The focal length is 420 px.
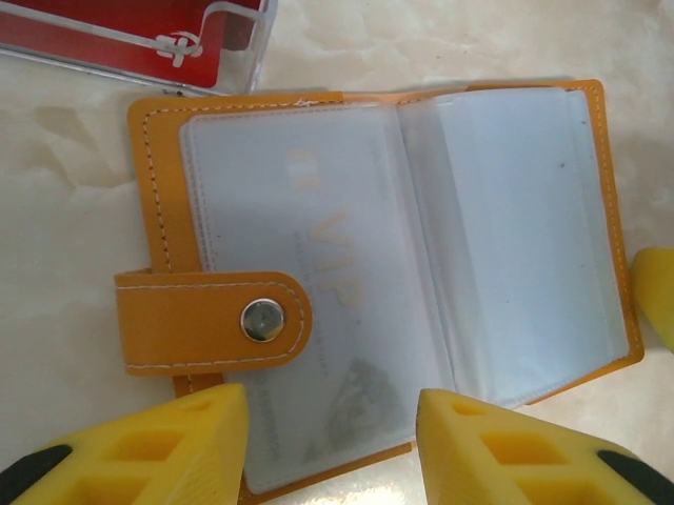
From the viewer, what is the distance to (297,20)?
4.83 inches

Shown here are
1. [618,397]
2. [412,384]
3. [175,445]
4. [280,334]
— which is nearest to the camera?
[175,445]

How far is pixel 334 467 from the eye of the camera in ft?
0.348

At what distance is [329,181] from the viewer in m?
0.113

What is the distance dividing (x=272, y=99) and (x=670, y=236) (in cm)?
16.9

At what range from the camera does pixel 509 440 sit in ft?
0.232

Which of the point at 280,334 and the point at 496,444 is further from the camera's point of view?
the point at 280,334

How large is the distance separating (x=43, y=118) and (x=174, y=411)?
77mm

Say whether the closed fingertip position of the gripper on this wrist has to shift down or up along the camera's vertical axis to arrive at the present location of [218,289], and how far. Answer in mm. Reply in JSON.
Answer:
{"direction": "up", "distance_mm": 27}

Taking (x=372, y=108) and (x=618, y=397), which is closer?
(x=372, y=108)

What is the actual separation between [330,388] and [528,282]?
70mm

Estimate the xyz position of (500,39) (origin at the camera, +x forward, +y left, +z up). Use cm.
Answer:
(14.9, -6.2, 7.9)

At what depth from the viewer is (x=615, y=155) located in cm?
16.2

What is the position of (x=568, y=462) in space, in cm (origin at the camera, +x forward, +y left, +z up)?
(6.1, -3.6, -3.1)

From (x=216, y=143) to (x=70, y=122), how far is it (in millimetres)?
35

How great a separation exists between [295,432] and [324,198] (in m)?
0.061

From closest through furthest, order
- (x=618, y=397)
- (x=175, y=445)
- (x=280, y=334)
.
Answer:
(x=175, y=445) < (x=280, y=334) < (x=618, y=397)

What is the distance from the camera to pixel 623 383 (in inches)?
5.97

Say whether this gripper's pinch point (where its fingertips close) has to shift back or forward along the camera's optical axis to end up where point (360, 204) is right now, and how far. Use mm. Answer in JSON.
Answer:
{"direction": "forward", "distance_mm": 20}

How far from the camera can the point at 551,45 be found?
0.157m

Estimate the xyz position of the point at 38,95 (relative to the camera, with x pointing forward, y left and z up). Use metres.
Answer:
(0.098, 0.070, 0.039)

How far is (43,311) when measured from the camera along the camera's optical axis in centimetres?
9.4

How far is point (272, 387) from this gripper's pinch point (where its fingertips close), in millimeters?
17

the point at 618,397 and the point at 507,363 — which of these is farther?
the point at 618,397

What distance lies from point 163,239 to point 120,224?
1.2 cm

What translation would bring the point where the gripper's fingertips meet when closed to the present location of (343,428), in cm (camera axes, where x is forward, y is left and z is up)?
(1.3, -0.3, -1.0)

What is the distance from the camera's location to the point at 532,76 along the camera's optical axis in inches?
5.98
